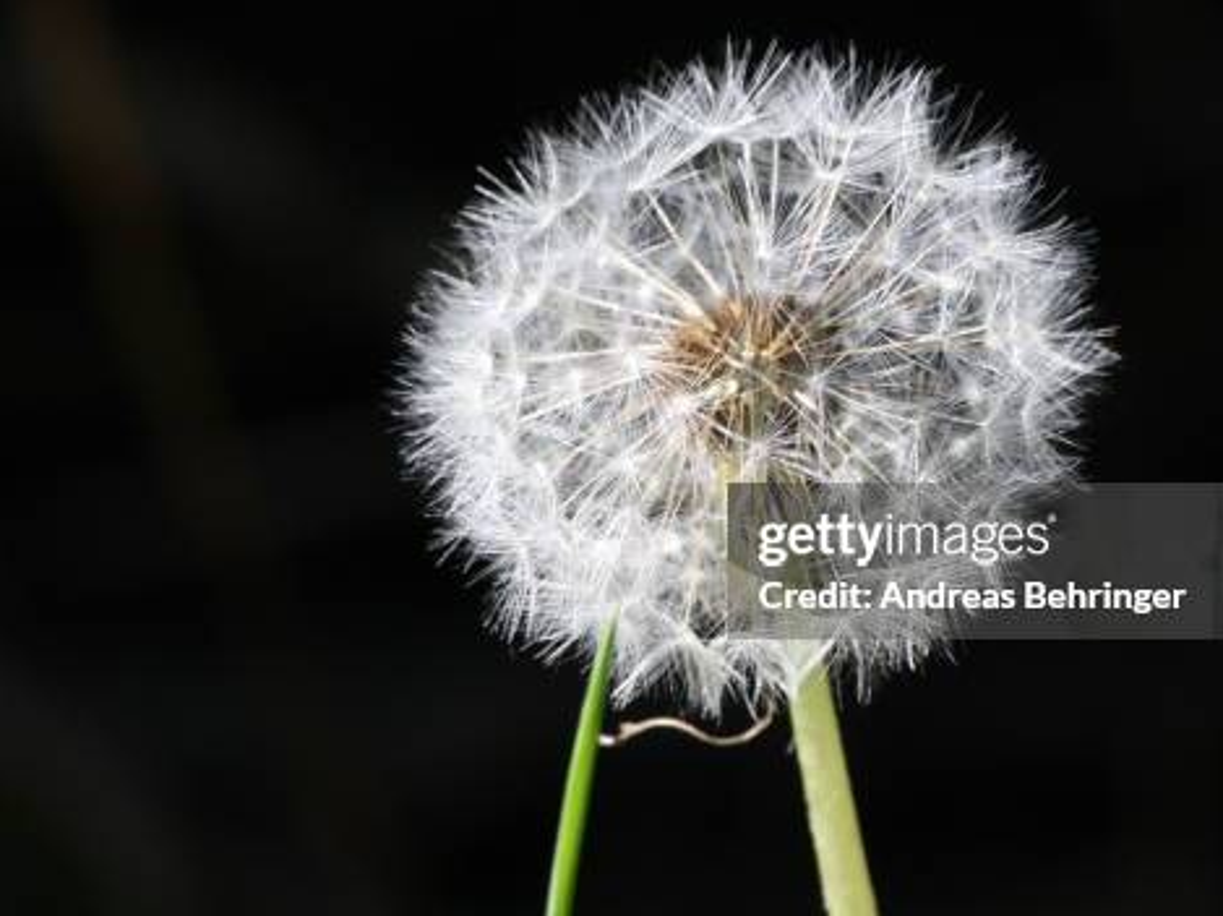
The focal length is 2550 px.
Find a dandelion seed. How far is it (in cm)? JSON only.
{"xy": [739, 351], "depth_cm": 15.6}
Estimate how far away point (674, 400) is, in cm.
15.8
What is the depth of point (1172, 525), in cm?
16.6
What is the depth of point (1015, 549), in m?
0.157
